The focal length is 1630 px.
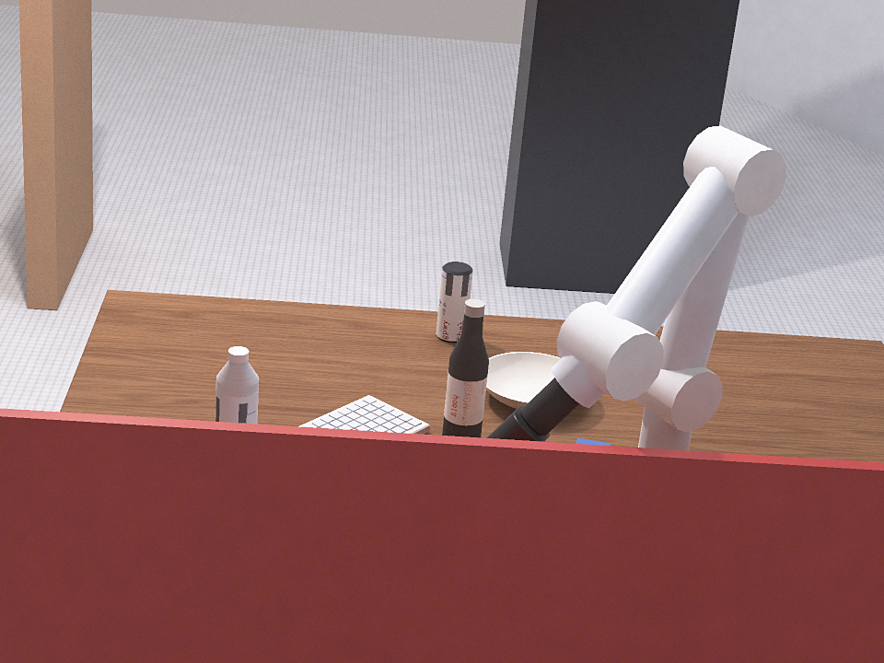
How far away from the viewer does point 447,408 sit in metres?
2.476

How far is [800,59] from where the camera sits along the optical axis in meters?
6.258

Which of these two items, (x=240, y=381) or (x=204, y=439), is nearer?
(x=204, y=439)

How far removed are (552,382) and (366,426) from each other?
0.474 meters

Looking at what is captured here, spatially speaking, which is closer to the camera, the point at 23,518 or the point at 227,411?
the point at 23,518

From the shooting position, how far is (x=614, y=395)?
2047 mm

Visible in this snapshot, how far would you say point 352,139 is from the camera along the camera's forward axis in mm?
5638

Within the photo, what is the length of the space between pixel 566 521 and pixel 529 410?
0.163 metres

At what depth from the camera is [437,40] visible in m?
6.896

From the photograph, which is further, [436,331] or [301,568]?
[436,331]

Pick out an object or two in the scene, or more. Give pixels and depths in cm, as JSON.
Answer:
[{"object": "can", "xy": [453, 299], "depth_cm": 278.0}]

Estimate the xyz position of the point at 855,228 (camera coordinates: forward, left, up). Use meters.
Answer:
(5.263, -1.339, 0.332)

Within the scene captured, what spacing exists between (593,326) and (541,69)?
2.375 m

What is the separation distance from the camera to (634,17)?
4275 mm

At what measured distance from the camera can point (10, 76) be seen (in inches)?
234.09

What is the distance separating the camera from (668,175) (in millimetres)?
4467

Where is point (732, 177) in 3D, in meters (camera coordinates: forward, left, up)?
(2.146, -0.383, 0.203)

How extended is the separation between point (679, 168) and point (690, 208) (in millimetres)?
2359
